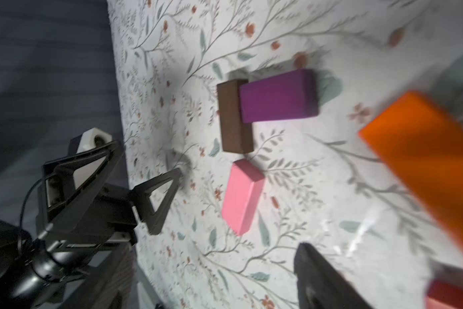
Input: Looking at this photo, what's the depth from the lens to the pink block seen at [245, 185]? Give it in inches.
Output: about 7.5 in
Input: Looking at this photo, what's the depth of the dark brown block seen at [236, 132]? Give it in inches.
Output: about 7.7 in
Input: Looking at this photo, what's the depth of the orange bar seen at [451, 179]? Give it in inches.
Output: about 3.5 in
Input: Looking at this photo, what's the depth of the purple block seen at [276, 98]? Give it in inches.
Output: about 6.1 in
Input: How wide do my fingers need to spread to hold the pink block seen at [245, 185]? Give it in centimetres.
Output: about 3.2 cm
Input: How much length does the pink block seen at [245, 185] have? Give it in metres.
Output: about 0.062 m
